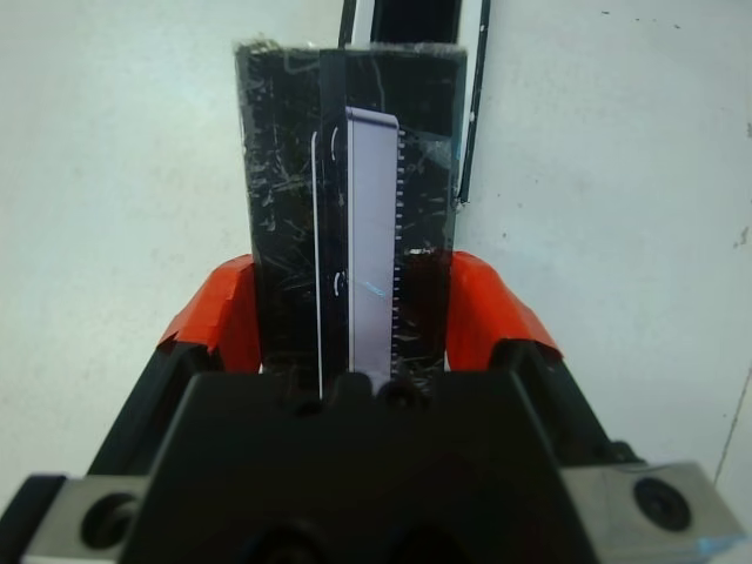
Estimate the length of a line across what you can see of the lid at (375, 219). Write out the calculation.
Real size ≈ 5.7 cm
Edges: (251, 218), (453, 221)
Apparent size = √((453 − 251)² + (221 − 218)²) = 202 px
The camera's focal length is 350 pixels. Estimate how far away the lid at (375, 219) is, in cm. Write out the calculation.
Depth = focal length × real size ÷ apparent size = 350 × 5.7 ÷ 202 = 9.9 cm
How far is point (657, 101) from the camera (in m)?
0.156
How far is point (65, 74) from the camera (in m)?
0.138
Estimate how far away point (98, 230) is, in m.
0.139
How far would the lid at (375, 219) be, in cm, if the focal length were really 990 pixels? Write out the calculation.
Depth = focal length × real size ÷ apparent size = 990 × 5.7 ÷ 202 = 27.9 cm
